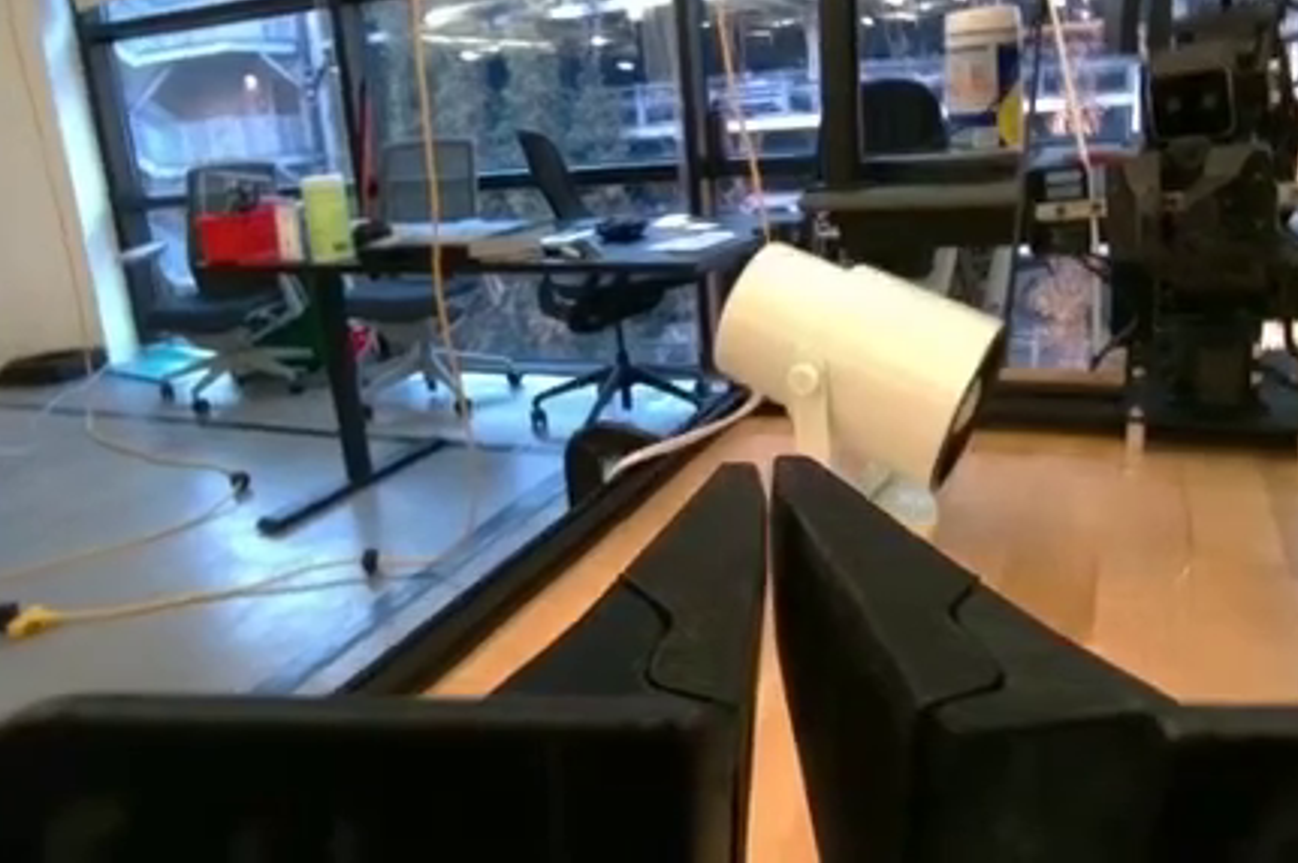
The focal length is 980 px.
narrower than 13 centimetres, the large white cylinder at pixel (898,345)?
yes
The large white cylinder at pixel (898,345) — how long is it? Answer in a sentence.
I'd guess 15.3 centimetres.
